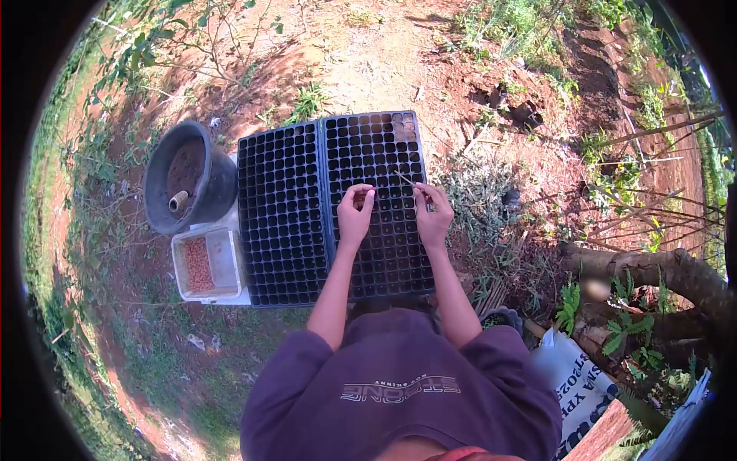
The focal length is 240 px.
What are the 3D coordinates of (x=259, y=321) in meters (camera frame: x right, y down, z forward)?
(-0.771, 0.536, 1.268)

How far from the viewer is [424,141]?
4.245 feet

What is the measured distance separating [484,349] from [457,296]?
5.40 inches

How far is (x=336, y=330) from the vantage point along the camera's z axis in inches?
15.95

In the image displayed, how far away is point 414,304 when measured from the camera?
821 millimetres

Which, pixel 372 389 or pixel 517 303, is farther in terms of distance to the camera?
pixel 517 303

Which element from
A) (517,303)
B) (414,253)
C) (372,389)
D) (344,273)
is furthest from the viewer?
(517,303)

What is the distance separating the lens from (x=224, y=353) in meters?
1.215

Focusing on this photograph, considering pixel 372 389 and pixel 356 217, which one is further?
pixel 356 217

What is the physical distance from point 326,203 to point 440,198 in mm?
305

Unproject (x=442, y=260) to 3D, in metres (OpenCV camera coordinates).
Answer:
(0.119, 0.049, 0.455)

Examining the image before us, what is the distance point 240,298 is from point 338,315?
37.5 cm

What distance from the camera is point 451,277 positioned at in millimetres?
444

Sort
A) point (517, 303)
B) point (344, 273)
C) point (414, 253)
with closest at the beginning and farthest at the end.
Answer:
point (344, 273), point (414, 253), point (517, 303)

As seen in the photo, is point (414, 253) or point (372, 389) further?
point (414, 253)

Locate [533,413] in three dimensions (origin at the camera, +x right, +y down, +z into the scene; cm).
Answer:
(16.6, 19.4, 16.2)

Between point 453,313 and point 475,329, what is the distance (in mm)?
53

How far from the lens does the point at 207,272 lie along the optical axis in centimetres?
59.6

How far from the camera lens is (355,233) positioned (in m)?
0.462

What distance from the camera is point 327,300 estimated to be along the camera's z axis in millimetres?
415

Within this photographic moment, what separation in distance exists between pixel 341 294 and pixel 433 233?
0.211 m

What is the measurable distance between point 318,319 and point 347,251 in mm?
141

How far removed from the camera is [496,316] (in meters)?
1.071
